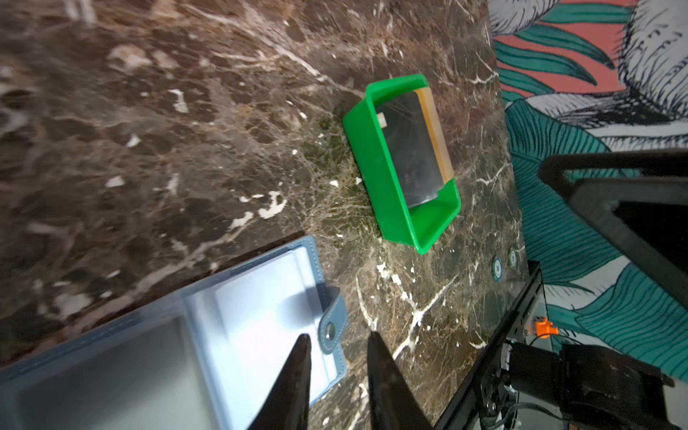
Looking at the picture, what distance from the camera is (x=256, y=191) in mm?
157

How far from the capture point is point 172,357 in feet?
0.381

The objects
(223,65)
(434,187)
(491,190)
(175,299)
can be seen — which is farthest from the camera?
(491,190)

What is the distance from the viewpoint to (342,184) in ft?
0.666

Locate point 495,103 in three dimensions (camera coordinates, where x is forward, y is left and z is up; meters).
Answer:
(0.473, -0.312, 0.191)

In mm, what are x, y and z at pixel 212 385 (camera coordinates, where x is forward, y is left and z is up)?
(126, 65, -87)

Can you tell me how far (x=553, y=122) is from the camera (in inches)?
20.24

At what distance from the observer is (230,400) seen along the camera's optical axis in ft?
0.432

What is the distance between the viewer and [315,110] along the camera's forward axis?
0.192 metres

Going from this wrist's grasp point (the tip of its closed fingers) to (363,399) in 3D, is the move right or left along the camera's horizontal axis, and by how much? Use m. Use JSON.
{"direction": "right", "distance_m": 0.023}

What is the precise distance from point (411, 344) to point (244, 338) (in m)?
0.178

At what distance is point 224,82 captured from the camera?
0.149 metres

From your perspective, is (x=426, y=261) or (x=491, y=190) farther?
(x=491, y=190)

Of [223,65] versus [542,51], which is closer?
[223,65]

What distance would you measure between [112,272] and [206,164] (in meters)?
0.065

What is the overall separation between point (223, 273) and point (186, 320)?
0.026m

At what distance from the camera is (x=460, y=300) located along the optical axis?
31.7cm

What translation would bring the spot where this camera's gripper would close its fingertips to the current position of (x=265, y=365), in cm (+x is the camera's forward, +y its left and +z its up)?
(5.1, 4.2, -3.8)

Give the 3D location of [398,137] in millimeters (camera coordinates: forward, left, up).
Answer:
(200, -51, 54)

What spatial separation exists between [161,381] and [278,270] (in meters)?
0.072

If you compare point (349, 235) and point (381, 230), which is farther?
point (381, 230)

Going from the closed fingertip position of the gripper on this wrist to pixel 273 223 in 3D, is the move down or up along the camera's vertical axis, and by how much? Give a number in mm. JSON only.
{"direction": "up", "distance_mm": 41}

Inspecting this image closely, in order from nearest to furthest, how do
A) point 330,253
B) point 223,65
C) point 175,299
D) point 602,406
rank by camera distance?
point 175,299 → point 223,65 → point 330,253 → point 602,406

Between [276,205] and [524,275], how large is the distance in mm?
563

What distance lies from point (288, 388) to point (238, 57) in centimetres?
17.1

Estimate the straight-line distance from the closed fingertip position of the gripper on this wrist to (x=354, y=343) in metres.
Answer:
0.118

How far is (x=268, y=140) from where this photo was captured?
0.164 meters
